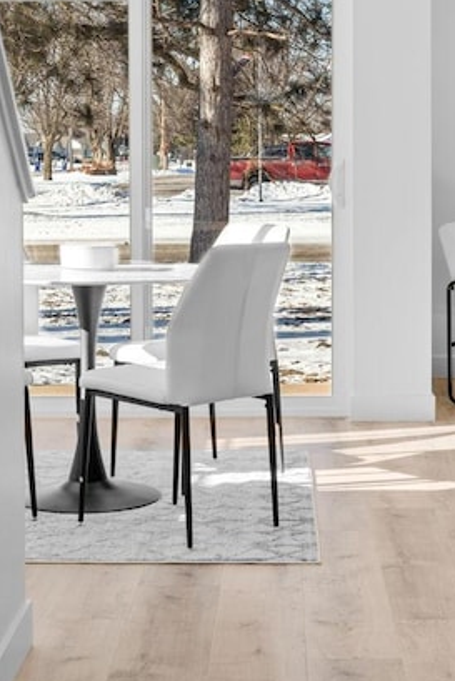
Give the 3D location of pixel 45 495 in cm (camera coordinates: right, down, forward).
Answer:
(-59, 50, 472)

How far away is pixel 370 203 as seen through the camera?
591 centimetres

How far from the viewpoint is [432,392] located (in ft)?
20.8

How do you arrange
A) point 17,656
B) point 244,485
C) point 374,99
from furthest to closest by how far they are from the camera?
point 374,99 > point 244,485 > point 17,656

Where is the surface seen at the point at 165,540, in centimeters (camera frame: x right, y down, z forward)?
(-18, 58, 418)

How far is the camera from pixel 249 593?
368 cm

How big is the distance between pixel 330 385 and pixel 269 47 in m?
1.49

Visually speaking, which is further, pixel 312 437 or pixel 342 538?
pixel 312 437

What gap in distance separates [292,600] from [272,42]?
3.04m

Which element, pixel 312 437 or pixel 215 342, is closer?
pixel 215 342

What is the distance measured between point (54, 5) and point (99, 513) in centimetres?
253

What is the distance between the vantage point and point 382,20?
579 centimetres

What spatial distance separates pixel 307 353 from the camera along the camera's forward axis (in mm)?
6146

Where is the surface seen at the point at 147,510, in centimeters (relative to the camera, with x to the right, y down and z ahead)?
(-25, 53, 455)

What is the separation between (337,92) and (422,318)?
1.03 m

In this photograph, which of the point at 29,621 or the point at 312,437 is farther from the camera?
the point at 312,437

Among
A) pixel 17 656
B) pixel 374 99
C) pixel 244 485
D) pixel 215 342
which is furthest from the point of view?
pixel 374 99

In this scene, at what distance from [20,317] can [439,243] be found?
397 centimetres

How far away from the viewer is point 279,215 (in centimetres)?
602

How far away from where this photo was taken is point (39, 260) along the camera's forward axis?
6.27 m

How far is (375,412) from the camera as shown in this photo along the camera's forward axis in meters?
6.00

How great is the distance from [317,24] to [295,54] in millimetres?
159

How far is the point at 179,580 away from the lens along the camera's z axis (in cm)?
380
